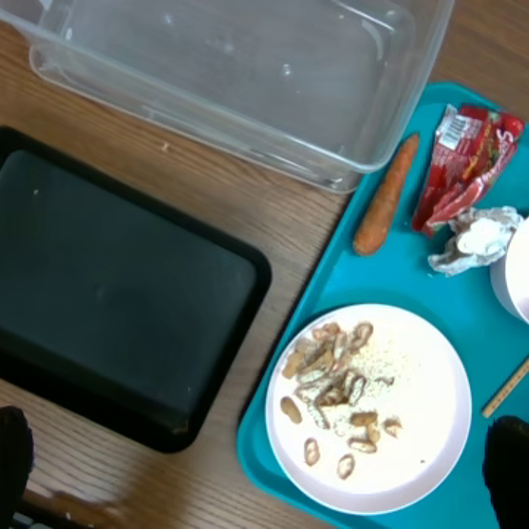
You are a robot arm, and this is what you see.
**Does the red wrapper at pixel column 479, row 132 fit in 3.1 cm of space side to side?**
No.

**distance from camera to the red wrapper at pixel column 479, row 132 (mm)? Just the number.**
437

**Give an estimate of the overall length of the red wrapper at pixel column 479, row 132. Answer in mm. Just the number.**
118

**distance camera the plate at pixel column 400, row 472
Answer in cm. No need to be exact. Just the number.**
44

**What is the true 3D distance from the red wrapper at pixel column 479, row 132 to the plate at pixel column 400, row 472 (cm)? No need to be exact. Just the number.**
32

